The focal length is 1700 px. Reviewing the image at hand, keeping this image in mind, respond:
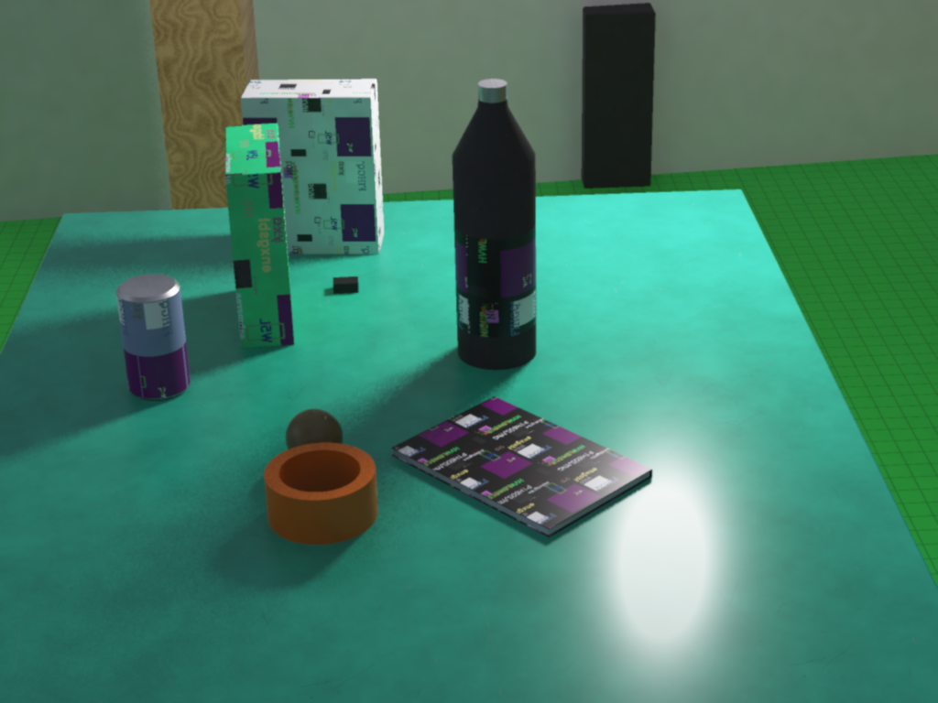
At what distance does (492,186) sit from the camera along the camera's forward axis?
175.3cm

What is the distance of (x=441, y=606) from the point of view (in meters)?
1.46

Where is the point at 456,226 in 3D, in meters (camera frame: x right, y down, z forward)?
(-0.013, -0.133, 1.804)

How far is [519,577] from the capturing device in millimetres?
1500

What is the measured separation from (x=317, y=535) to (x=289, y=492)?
0.05 meters

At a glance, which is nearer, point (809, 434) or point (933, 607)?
point (933, 607)

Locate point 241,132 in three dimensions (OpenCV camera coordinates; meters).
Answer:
(-0.260, -0.251, 1.937)

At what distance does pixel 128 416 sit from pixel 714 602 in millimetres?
666

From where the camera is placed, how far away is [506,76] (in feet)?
14.84

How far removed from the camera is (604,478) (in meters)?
1.63

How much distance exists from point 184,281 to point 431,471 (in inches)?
22.15

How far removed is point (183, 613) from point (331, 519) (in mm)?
162

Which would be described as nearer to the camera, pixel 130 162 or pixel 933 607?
pixel 933 607

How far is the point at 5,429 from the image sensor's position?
175.7cm

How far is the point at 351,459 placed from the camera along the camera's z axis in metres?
1.60

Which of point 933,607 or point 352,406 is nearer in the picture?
point 933,607

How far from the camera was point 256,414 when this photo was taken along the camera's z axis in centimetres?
177.5

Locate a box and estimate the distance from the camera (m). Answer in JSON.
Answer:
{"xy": [258, 235], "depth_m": 1.851}
